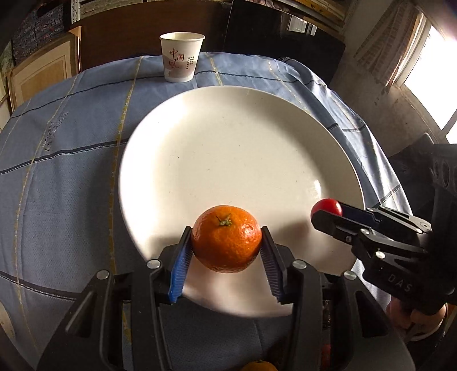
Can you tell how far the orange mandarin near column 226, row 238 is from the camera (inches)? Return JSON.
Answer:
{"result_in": 3.7}
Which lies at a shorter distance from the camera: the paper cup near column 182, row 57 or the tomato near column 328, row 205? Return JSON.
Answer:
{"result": "tomato"}
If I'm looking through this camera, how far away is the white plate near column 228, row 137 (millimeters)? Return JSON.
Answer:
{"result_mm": 199}
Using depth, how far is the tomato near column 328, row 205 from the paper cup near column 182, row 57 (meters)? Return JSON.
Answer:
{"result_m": 0.279}
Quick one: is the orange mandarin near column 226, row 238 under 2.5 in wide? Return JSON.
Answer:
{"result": true}
